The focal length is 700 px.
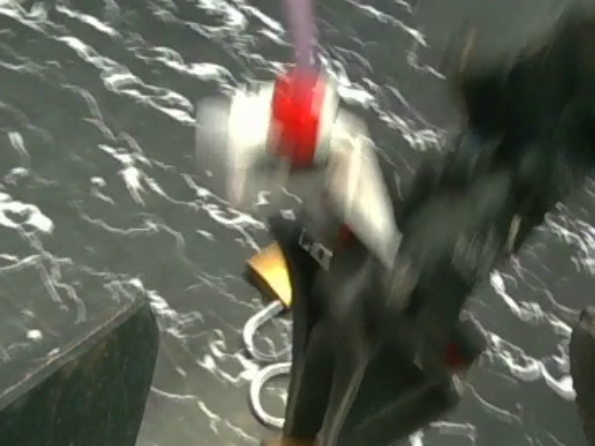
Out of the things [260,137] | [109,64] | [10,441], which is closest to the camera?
[10,441]

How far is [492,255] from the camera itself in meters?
0.287

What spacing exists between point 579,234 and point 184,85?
15.27 inches

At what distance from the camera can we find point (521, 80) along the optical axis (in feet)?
0.813

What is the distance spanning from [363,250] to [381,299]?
0.064 ft

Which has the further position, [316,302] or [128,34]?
[128,34]

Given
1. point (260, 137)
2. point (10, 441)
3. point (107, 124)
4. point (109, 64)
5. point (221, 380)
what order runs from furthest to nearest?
point (109, 64), point (107, 124), point (221, 380), point (260, 137), point (10, 441)

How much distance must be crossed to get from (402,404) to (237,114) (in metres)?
0.145

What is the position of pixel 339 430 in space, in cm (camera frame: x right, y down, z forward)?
(1.8, 8.8, 29.5)

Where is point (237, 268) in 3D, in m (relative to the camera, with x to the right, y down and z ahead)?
(-0.044, 0.035, 0.548)

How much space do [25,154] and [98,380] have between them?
48.7 cm

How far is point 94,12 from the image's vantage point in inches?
26.59

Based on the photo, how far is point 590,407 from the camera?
12.8cm

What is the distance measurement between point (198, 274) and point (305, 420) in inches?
9.25

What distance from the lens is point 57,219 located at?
1.784 ft

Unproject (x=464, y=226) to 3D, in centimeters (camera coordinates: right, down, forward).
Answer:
(6.8, 0.1, 27.9)

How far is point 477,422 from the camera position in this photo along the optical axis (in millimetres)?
509

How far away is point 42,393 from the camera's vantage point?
0.346ft

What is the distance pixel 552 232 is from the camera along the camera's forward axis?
62.8 centimetres

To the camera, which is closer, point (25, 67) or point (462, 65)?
point (462, 65)

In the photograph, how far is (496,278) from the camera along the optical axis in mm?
587

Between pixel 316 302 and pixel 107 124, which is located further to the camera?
pixel 107 124

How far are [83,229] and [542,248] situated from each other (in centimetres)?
38.7
